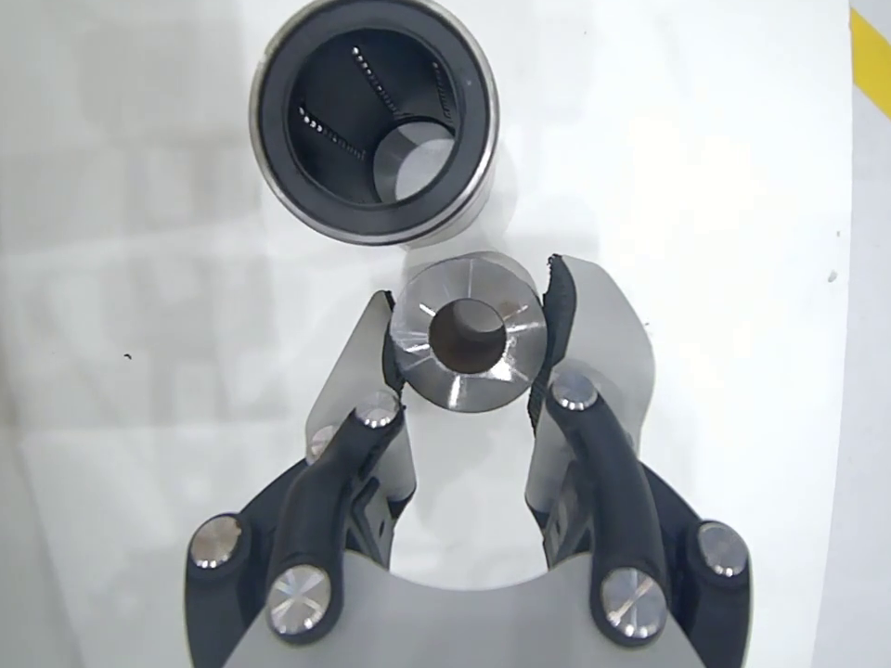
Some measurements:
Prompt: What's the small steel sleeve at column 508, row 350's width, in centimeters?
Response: roughly 4 cm

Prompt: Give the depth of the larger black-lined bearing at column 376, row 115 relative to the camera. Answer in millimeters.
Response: roughly 136 mm

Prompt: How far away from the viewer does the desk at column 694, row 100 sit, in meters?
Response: roughly 0.15 m

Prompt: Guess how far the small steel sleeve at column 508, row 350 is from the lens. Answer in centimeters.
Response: roughly 10 cm

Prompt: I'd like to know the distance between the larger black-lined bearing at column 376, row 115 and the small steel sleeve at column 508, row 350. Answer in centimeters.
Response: roughly 8 cm

